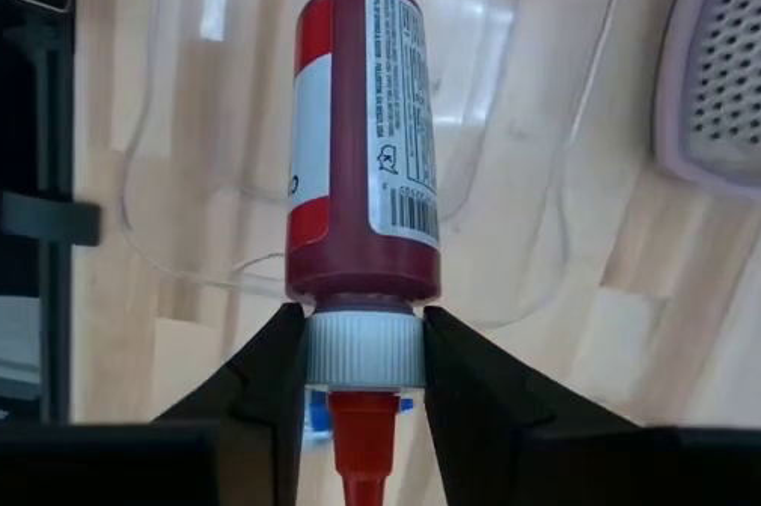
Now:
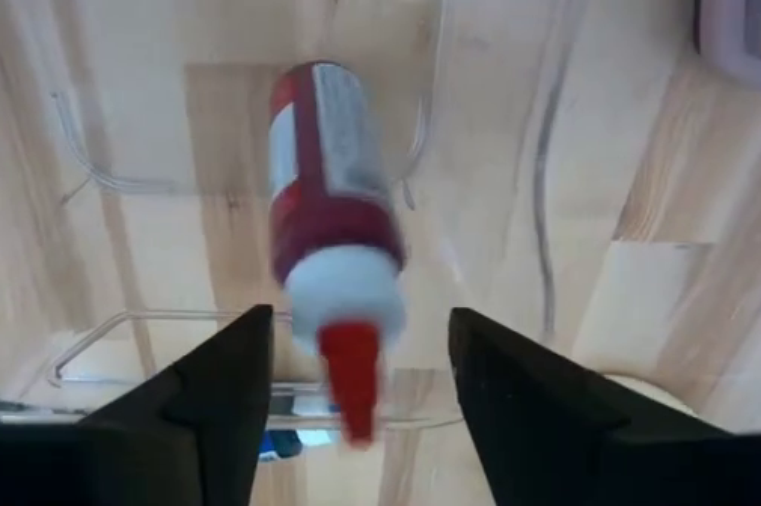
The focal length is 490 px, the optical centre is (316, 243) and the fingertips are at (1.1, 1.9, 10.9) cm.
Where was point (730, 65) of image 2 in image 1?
[673, 166]
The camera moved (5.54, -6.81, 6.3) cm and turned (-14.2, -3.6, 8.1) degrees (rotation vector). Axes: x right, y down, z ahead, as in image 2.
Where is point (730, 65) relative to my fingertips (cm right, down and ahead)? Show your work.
Same point in image 1: (673, 166)
Lens distortion: small
With the camera's turn undone = (673, 166) rotated by (14.2, 3.6, -8.1) degrees = (733, -35)
Parallax in y = -35 - 65 = -100 px
Pixels from centre = -35 - 243 = -278 px
Depth = (focal length · move down - pixels from centre · move ahead) / parallax = (490 · (-6.81) - (-278) · 6.3) / (-100) = (-3336.9 - (-1751.4)) / (-100) = -1585.5 / (-100) = 15.9 cm
Right of the camera ≈ 13.6 cm
Down from the camera ≈ -5.9 cm
Offset = (right, down, depth) - fingertips = (13.6, -5.9, 15.9) - (1.1, 1.9, 10.9) = (12.5, -7.8, 5.0) cm
Between the fingers? no
